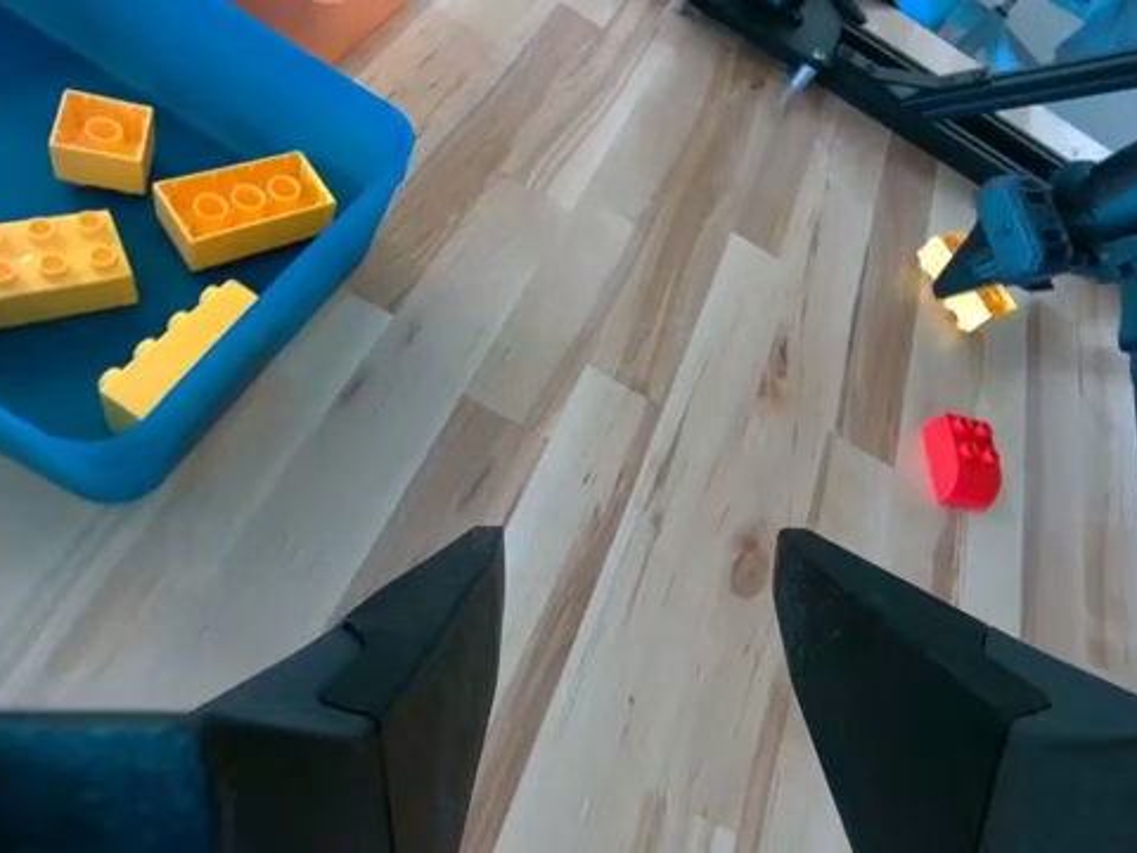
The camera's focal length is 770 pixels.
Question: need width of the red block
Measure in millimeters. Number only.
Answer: 36

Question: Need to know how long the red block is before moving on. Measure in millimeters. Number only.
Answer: 51

